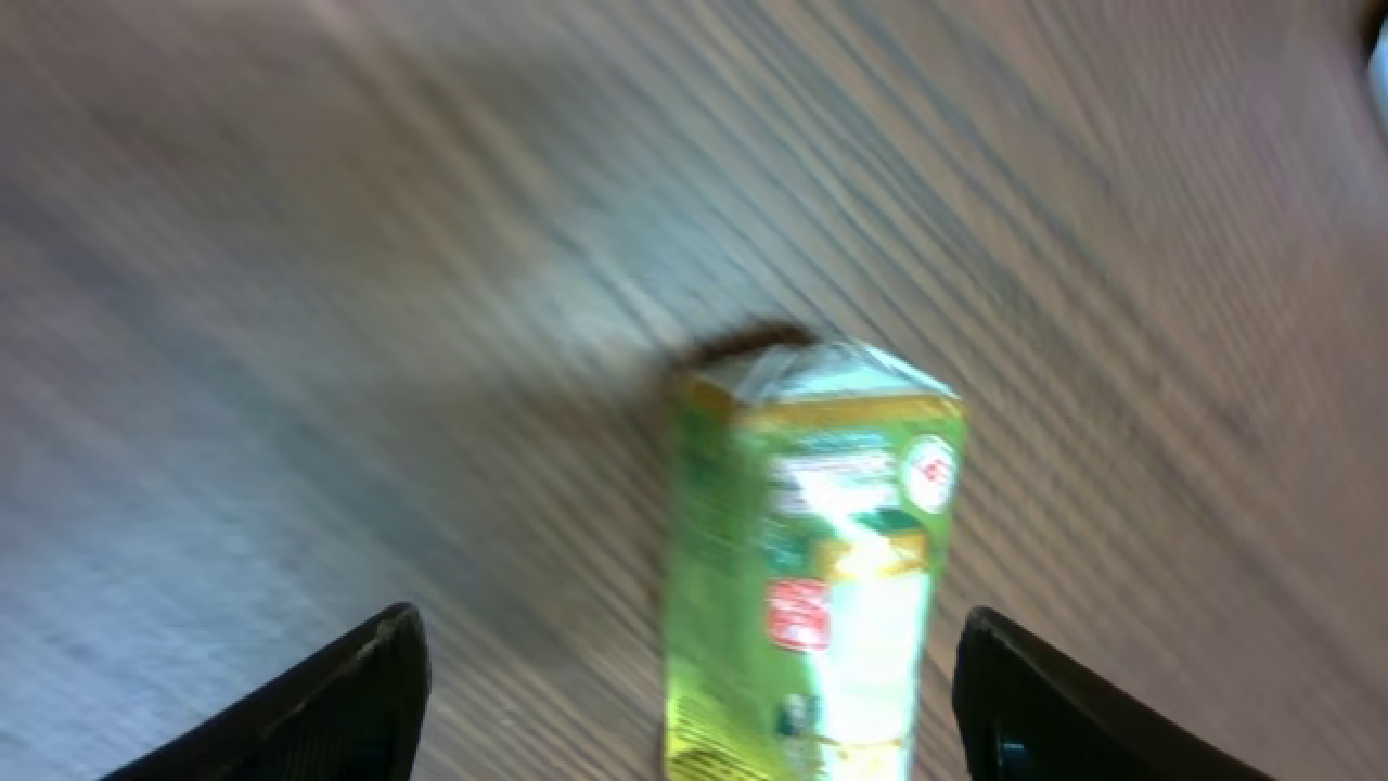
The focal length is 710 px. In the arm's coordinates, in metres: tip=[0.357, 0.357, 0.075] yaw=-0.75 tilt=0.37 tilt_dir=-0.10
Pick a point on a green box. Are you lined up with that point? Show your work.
Green box: at (814, 567)
Going straight down, the gripper lands at: (586, 460)
Gap right in the image: about 0.035 m
Gap up in the image: about -0.008 m
Image right, in the arm's axes = (cos(yaw), sin(yaw)) = (cos(-0.75), sin(-0.75)) = (0.732, -0.682)
Image up, in the arm's axes = (-sin(yaw), cos(yaw)) = (0.682, 0.732)
Move = gap right * image right + gap up * image up = 0.035 * (0.732, -0.682) + (-0.008) * (0.682, 0.732) = (0.020, -0.030) m
New position = tip + move = (0.357, 0.357) + (0.020, -0.030) = (0.377, 0.327) m
Distance to move = sqrt(0.020^2 + (-0.030)^2) = 0.036 m
Lined up (within 0.02 m)? 0.036 >= 0.02, so no
